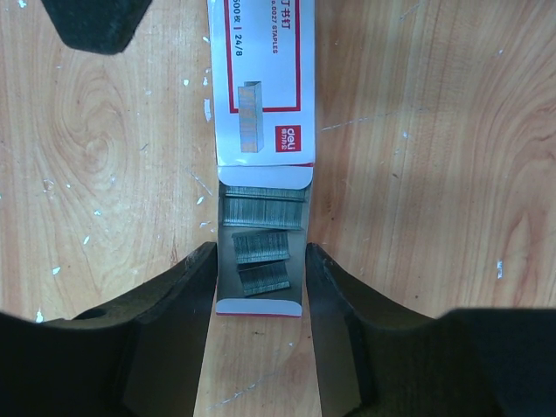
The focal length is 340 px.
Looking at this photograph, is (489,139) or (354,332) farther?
(489,139)

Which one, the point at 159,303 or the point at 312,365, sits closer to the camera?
the point at 159,303

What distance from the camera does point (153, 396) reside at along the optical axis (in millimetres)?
72

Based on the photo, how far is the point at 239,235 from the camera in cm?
14.4

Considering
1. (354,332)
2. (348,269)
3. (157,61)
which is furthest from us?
(348,269)

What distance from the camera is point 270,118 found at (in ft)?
0.42

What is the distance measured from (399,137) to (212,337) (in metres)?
0.12

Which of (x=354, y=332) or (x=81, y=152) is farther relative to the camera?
(x=81, y=152)

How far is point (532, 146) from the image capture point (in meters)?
0.15

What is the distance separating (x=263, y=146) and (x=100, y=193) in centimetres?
7.5

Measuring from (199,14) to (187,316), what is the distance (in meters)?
0.11

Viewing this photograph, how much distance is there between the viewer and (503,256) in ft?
0.52

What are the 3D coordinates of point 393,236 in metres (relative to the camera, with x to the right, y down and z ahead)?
(0.053, 0.013, 0.155)

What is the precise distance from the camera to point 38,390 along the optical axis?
0.04 meters

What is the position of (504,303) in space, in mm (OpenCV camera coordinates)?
(111, 46, 165)

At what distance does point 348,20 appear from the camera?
5.22 inches

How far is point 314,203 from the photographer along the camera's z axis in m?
0.15

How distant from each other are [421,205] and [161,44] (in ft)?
0.42

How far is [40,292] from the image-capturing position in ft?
0.51

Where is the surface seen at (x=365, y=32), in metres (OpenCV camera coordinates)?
(0.035, -0.070, 0.134)

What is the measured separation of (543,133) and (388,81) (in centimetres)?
7.2

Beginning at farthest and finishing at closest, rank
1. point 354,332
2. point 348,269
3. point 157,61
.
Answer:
point 348,269 > point 157,61 > point 354,332

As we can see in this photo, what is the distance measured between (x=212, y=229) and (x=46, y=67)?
0.09 m
